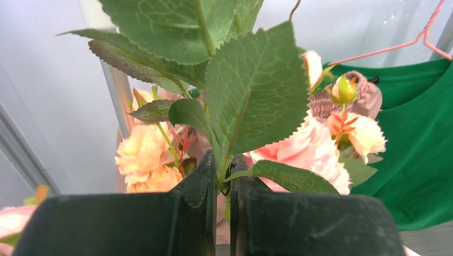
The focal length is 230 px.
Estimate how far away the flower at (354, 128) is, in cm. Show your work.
Physical size ≈ 5.9 cm
Edge pixels: (336, 112), (381, 151)
Size in pixels = √((381 - 336)² + (151 - 112)²) = 60 px
Depth = focal length · physical size / size in pixels = 230 · 5.9 / 60 = 22.6 cm
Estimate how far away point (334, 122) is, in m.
0.255
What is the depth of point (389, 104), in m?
0.387
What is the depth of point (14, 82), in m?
0.415
